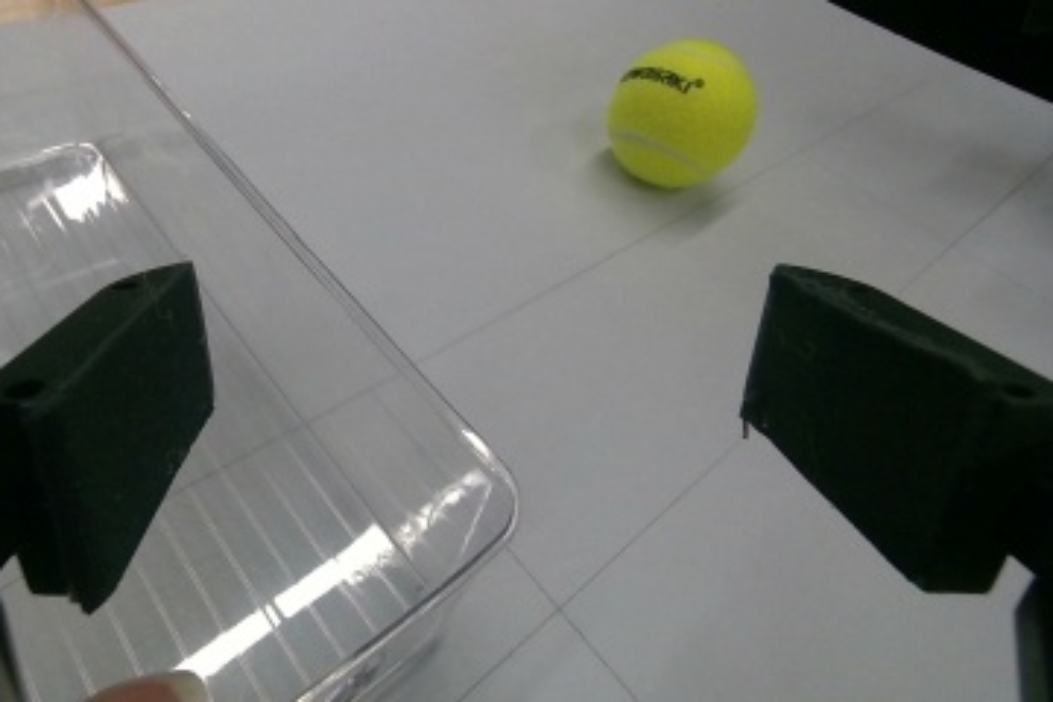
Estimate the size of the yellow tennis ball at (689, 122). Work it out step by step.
Actual span: about 6.5 cm
Endpoints: (631, 64), (731, 163)
Span in the image = sqrt((731 - 631)^2 + (163 - 64)^2) = 141 px
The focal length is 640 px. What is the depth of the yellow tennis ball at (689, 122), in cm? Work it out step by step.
Depth = focal length * actual span / span in the image = 640 * 6.5 / 141 = 29.5 cm
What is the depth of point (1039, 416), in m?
0.060
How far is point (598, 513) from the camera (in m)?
0.202
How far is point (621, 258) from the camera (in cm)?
28.4
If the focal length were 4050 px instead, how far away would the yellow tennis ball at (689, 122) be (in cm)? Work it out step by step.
Depth = focal length * actual span / span in the image = 4050 * 6.5 / 141 = 186.7 cm
